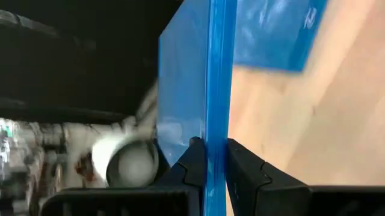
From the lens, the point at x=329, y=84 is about 229 millimeters away.
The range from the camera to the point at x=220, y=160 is 95 millimeters.
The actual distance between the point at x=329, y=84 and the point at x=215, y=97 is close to 208 millimeters.
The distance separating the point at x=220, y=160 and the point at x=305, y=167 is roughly 194 millimeters.
